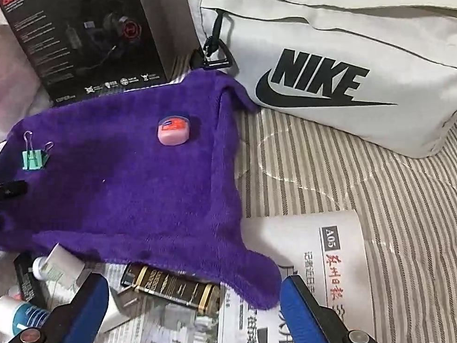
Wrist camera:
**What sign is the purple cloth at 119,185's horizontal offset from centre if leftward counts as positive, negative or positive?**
positive

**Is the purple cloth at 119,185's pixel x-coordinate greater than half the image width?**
no

